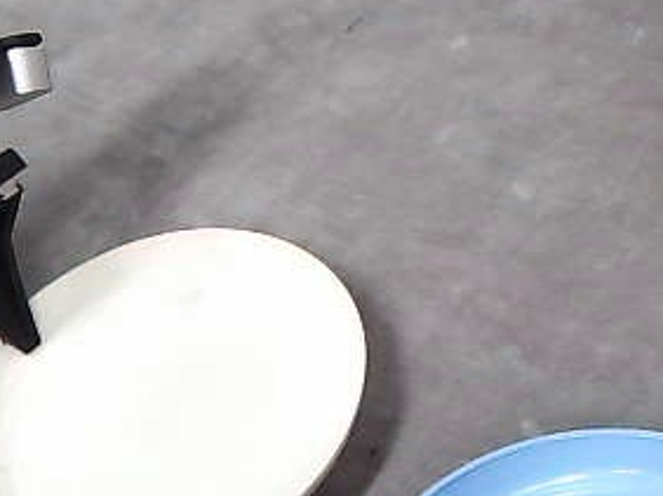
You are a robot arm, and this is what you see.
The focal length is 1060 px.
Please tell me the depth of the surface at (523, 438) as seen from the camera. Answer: ~0.438m
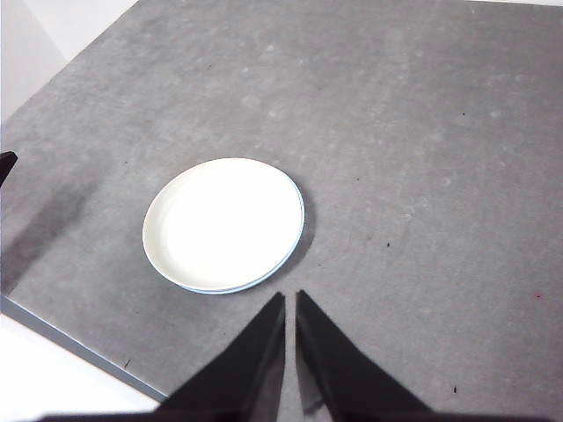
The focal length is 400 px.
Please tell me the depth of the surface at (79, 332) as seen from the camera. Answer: ~0.481m
